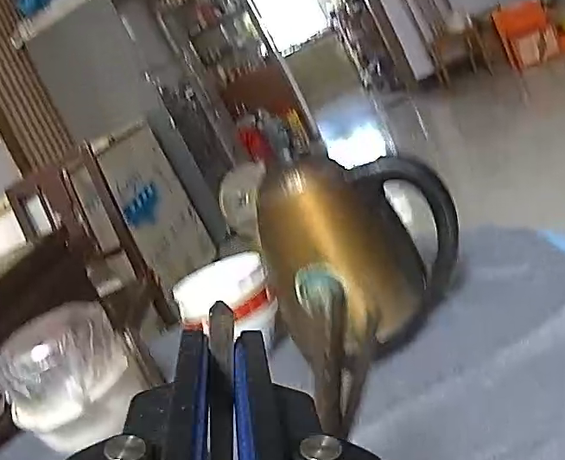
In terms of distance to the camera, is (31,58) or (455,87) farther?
(455,87)

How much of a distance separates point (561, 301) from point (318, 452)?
1.550ft

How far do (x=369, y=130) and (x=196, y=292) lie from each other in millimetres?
3660

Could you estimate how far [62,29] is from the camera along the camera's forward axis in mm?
2801

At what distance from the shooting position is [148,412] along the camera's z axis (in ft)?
0.326

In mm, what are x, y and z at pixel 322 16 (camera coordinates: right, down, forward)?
(406, -1945, 4616)

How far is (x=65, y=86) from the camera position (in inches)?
115.22

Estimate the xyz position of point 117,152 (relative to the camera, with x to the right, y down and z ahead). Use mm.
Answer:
(-733, -343, 2269)

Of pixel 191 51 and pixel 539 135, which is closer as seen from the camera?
pixel 539 135

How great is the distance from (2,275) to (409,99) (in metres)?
4.127

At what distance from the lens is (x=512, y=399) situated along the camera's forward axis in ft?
1.321

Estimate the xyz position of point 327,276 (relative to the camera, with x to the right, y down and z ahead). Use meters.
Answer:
(0.044, 0.044, 0.508)

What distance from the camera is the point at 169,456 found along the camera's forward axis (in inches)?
3.44

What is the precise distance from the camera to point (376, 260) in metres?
0.519

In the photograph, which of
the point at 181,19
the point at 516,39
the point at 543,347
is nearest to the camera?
the point at 543,347

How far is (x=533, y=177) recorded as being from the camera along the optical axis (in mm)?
2097

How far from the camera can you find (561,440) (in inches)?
13.27

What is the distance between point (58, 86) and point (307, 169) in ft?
9.489

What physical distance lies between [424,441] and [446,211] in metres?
0.223

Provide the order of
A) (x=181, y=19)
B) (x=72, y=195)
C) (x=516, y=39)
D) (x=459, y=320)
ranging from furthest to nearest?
(x=181, y=19)
(x=516, y=39)
(x=72, y=195)
(x=459, y=320)

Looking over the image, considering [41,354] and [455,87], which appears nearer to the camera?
[41,354]

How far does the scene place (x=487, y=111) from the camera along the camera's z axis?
10.428 feet

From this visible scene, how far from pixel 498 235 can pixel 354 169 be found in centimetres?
25.3
